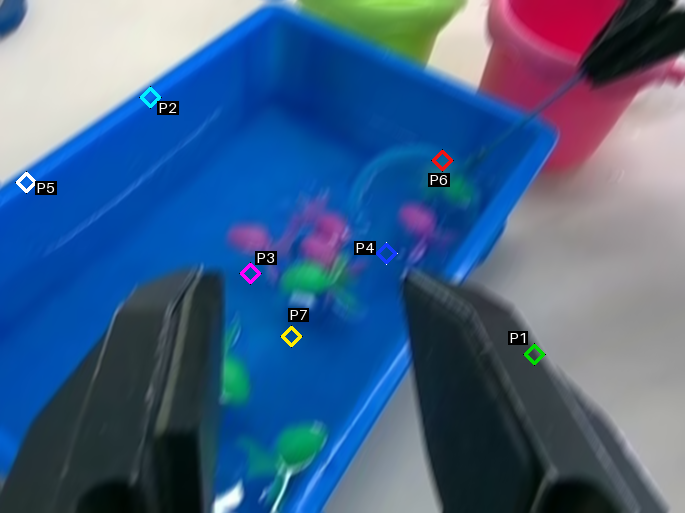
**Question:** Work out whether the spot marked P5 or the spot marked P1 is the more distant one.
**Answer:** The spot marked P5

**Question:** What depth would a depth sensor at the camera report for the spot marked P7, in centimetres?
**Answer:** About 30.5 centimeters

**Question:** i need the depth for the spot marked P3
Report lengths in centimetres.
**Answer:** About 32.7 centimeters

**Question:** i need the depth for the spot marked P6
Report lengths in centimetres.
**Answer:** About 37.3 centimeters

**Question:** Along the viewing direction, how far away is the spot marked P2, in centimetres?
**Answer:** About 31.1 centimeters

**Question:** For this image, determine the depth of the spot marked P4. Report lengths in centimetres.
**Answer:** About 34.8 centimeters

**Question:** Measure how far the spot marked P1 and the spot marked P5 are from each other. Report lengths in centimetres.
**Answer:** About 25.7 centimeters

